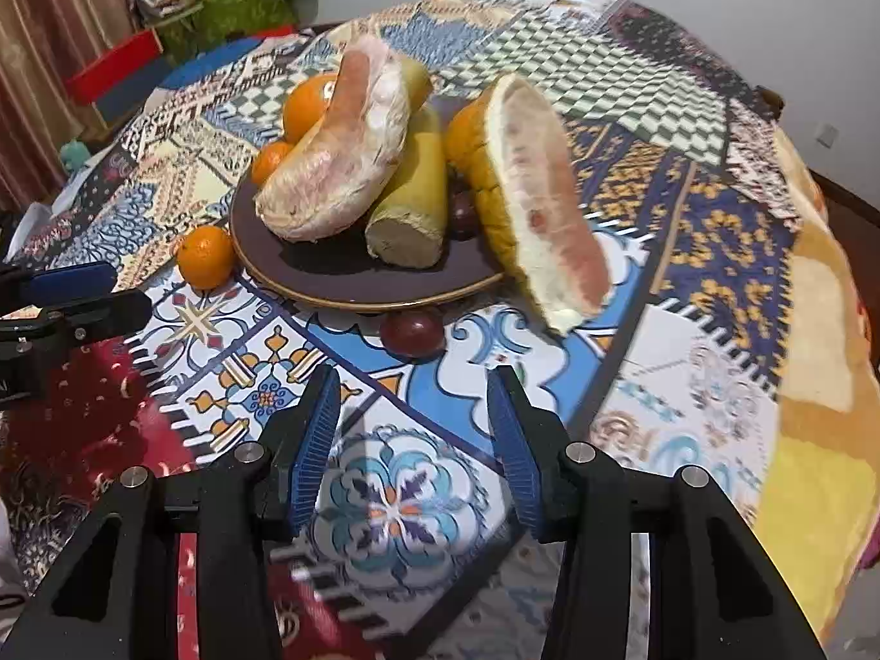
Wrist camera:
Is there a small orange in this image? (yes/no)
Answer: yes
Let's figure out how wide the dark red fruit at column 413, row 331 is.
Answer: 2.6 cm
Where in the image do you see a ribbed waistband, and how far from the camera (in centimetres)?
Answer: I don't see a ribbed waistband.
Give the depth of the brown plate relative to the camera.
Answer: 17.4 cm
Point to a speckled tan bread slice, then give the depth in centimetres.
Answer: I can't find the speckled tan bread slice in this picture.
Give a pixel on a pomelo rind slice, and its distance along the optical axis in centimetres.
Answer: column 539, row 201, 14.4 cm
